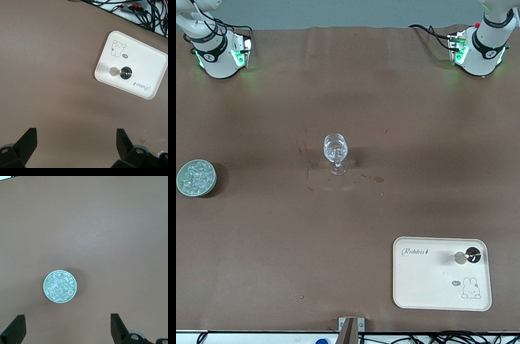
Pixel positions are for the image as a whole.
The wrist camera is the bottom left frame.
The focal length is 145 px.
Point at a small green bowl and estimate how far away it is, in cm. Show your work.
Position in the image: (46, 286)
Edge pixels: (43, 286), (76, 286)
Span in pixels = 76 - 43 = 33 px
True span ≈ 13.5 cm
Distance = focal length × true span / span in pixels = 145 × 13.5 / 33 = 59.3 cm
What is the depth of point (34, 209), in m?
0.601
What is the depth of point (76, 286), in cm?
58.4
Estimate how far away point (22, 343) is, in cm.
64.9
